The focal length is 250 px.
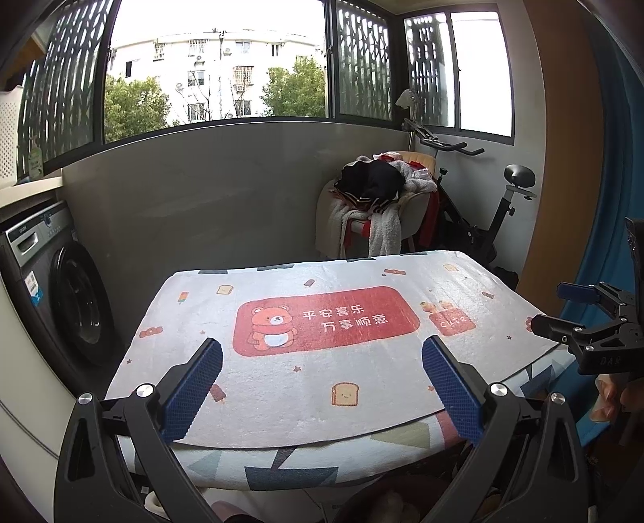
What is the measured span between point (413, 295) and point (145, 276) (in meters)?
1.216

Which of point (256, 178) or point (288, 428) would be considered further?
point (256, 178)

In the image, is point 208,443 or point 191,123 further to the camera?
point 191,123

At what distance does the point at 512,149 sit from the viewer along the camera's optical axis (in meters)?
1.096

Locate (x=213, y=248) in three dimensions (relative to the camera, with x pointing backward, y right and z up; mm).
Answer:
(-1227, -567, 99)

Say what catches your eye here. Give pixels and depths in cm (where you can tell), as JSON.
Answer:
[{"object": "grey washing machine", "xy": [60, 290]}, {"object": "white mat", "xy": [306, 386], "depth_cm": 35.4}, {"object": "exercise bike", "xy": [495, 217], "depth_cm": 116.2}]

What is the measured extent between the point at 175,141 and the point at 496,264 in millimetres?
2050

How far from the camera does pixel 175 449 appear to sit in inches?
9.16

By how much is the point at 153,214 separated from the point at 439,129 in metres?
2.068

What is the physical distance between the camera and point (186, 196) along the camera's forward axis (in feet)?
3.371

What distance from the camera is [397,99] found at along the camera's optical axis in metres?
1.730

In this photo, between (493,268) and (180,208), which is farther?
(493,268)

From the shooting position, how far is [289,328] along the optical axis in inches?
18.86

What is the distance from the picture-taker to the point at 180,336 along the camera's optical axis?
441mm

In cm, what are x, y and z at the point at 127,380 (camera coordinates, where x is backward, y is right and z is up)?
(-31.9, -35.8, -21.0)

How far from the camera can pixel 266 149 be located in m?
1.166

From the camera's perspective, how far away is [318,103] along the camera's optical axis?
1.416 metres

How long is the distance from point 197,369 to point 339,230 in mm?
1293
